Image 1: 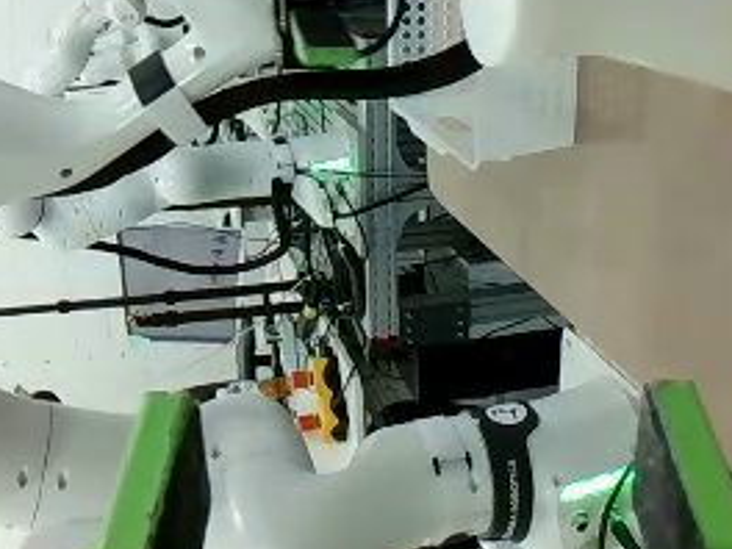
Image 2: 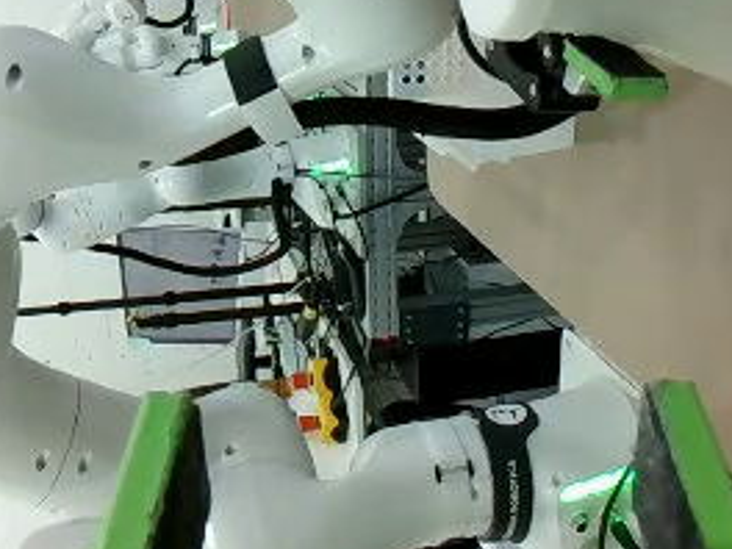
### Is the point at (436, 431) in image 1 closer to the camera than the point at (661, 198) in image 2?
nope

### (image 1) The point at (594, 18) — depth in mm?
310 mm

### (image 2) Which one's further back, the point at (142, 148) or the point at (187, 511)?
the point at (142, 148)

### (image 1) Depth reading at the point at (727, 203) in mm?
489 mm

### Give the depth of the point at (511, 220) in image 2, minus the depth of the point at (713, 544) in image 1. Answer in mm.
681 mm

